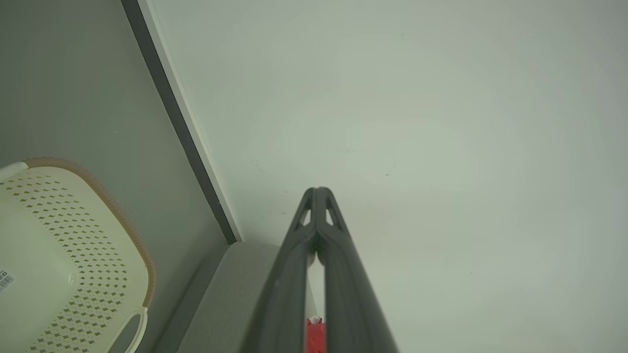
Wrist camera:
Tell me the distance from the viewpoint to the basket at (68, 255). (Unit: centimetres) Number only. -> 38.0
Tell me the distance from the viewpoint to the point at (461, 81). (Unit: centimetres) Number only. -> 52.5
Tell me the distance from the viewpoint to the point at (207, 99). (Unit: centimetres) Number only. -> 59.6
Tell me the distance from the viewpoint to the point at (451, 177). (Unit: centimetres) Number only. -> 66.1
